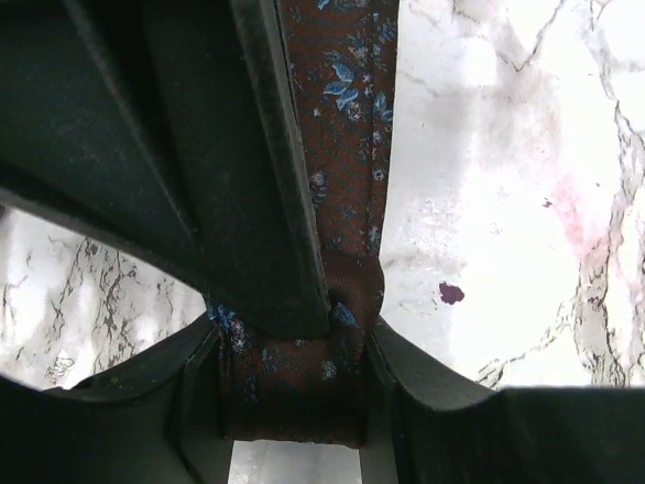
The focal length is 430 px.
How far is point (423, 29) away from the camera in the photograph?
0.545ft

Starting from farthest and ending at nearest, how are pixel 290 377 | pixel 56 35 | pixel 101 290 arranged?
pixel 101 290
pixel 290 377
pixel 56 35

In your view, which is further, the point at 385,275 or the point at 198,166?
the point at 385,275

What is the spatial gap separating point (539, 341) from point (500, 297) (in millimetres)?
21

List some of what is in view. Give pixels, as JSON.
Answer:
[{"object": "tie", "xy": [350, 117]}]

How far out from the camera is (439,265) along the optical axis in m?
0.158

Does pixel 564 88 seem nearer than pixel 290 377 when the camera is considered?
No

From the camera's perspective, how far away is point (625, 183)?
0.537 feet

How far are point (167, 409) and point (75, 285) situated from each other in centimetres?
10.7

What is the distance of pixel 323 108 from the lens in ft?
0.411

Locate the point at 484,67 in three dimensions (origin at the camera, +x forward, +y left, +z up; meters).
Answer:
(0.166, -0.062, 0.066)

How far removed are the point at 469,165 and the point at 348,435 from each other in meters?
0.105

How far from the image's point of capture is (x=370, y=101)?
128 millimetres

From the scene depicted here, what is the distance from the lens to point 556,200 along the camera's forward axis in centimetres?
16.2

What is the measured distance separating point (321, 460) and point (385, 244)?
0.080 metres

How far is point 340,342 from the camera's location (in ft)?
0.372

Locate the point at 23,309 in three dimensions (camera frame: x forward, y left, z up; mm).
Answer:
(150, 107, -24)

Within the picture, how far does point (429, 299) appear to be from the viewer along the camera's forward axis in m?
0.156
